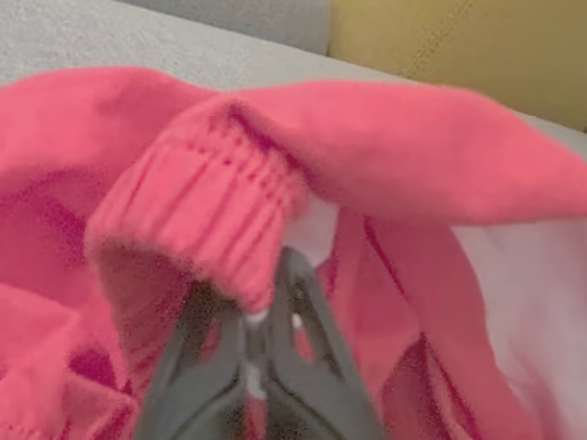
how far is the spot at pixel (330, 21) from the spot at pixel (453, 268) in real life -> 525 millimeters
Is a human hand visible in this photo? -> No, a human hand is not visible in this photo.
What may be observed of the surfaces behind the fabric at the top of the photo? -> A light grey surface and a yellow surface are visible there.
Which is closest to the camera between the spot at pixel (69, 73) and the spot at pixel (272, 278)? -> The spot at pixel (272, 278)
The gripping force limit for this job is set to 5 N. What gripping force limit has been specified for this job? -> 5 N
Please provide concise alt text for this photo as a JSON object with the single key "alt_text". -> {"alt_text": "A dark grey gripper at the ribbed edge of a pinkish-red fabric item, with grey and yellow surfaces behind it."}
